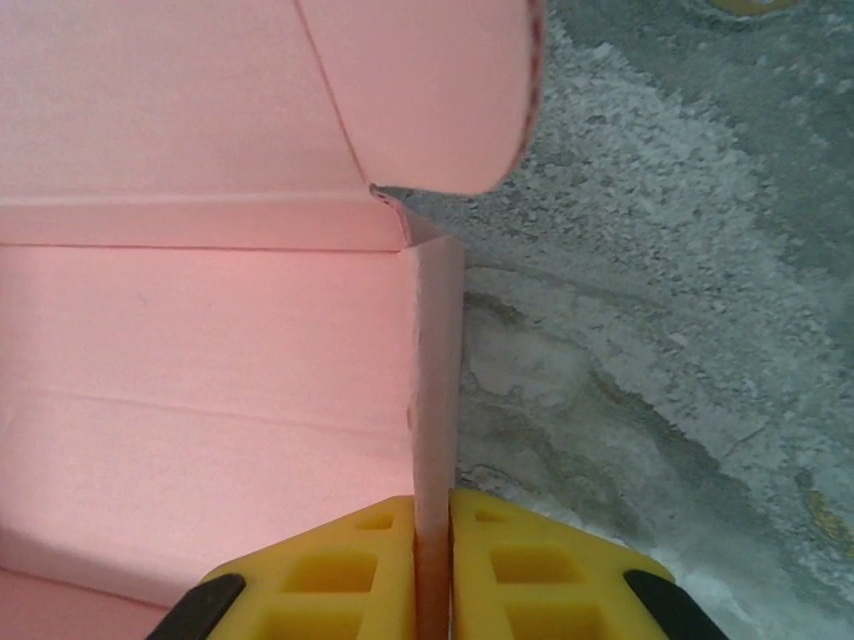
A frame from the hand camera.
Operator check: the paper box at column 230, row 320 left or right of TCP? Tell me briefly. Answer: Going by the photo, left.
Along the approach vector, what's the offset from the TCP to the paper box in inches? Tell me briefly. Answer: 1.6 inches along the approach axis.
How much do I need to move up or down, in my own frame, to center the gripper on the paper box in inches? Tell me briefly. Answer: Go 0.8 inches up.
